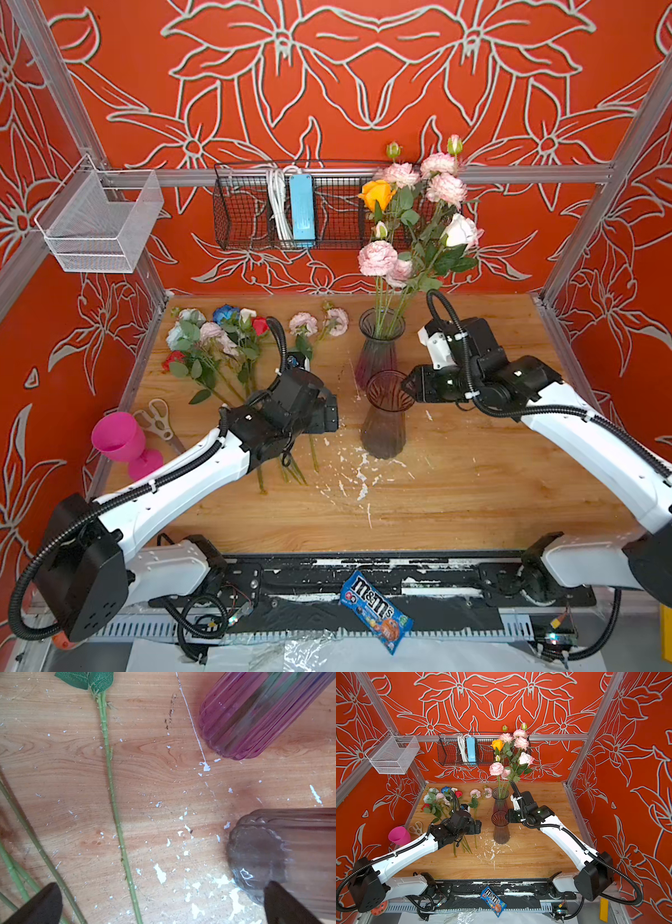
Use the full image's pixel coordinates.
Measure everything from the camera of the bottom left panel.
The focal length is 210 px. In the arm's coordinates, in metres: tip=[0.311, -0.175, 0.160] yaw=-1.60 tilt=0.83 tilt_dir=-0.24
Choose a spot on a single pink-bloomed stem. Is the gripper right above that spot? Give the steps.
Single pink-bloomed stem: pixel (113, 788)
Going straight down, the gripper lands at: (131, 869)
Gap right in the picture ≈ -0.026 m
Gap up in the picture ≈ 0.086 m
Picture right, in the arm's axes = (cos(yaw), sin(yaw)) = (cos(-1.60), sin(-1.60)) = (-0.029, -1.000)
Picture up, in the arm's axes = (-sin(yaw), cos(yaw)) = (1.000, -0.029)
Move = gap right · picture right + gap up · picture up = -0.026 · (-0.029, -1.000) + 0.086 · (1.000, -0.029) = (0.087, 0.024) m
Goal = tip + move = (0.311, -0.175) + (0.087, 0.024) = (0.398, -0.151) m
Length of the move = √(0.087² + 0.024²) = 0.090 m
Lined up (within 0.02 m)? 0.090 ≥ 0.02, so no
